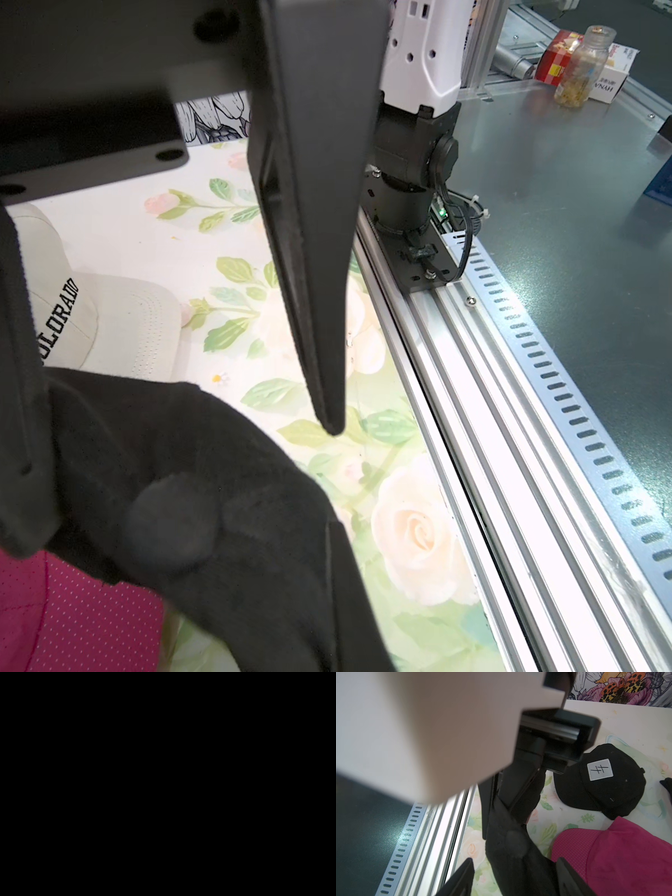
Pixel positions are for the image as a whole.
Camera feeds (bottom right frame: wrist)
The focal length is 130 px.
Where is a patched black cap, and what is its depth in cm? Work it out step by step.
Position in the image: (603, 781)
Edge pixels: (571, 806), (637, 764)
Span in the image = sqrt((637 - 571)**2 + (806 - 764)**2) = 78 px
Physical span ~ 18.4 cm
Distance = focal length * physical span / span in the image = 130 * 18.4 / 78 = 30.7 cm
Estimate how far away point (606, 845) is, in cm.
26.3
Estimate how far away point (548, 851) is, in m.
0.30
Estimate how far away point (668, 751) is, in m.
0.42
